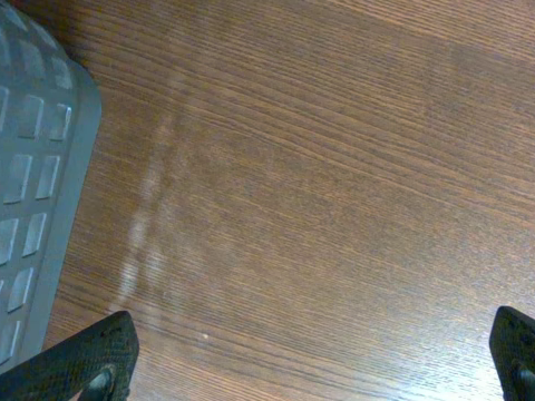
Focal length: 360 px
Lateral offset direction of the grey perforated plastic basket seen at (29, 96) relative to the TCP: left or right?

left

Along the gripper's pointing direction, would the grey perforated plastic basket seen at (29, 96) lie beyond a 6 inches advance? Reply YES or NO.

NO

